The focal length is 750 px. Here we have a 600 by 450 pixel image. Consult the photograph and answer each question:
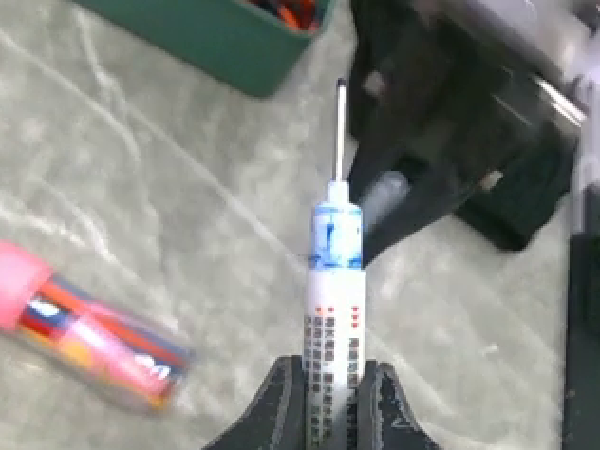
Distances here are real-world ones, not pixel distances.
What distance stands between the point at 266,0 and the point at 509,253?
0.994 ft

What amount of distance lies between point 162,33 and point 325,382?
1.693 feet

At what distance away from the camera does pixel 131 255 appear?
500mm

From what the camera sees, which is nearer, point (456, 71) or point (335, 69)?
point (456, 71)

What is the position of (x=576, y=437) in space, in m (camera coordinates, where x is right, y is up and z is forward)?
(0.226, -0.174, 0.577)

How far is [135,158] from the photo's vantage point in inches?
21.46

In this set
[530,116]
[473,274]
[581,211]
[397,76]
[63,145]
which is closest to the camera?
[530,116]

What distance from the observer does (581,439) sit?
57.8 centimetres

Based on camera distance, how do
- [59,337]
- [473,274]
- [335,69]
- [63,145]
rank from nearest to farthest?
[59,337], [63,145], [473,274], [335,69]

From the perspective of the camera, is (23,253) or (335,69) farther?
(335,69)

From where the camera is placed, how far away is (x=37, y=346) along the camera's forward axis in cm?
42.2

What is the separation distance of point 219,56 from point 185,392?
0.274m

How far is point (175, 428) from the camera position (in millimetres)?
446

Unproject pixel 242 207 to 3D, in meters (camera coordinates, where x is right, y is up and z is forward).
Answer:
(-0.042, 0.012, 0.563)

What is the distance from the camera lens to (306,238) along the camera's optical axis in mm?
573

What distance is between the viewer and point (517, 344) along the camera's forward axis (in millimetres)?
611

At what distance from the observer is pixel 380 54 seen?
0.715 meters

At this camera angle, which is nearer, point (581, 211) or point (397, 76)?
point (397, 76)

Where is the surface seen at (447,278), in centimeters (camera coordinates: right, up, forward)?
(12.4, -4.5, 61.7)

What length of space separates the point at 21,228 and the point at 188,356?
13.6cm

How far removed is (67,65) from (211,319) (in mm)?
219

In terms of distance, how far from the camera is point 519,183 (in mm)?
672
